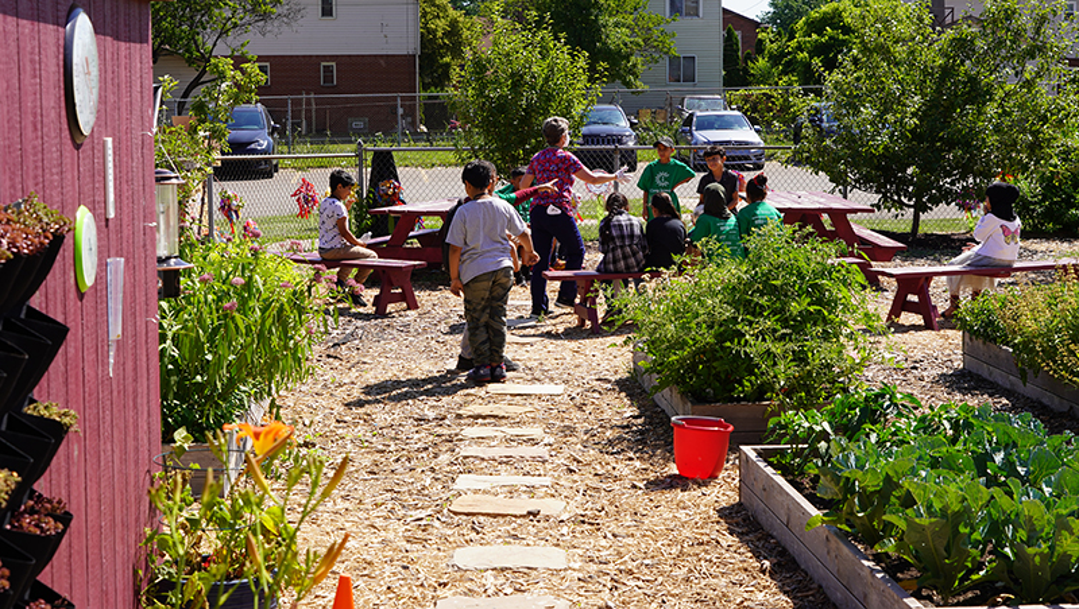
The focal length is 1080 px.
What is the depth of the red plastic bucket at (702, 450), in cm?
522.3
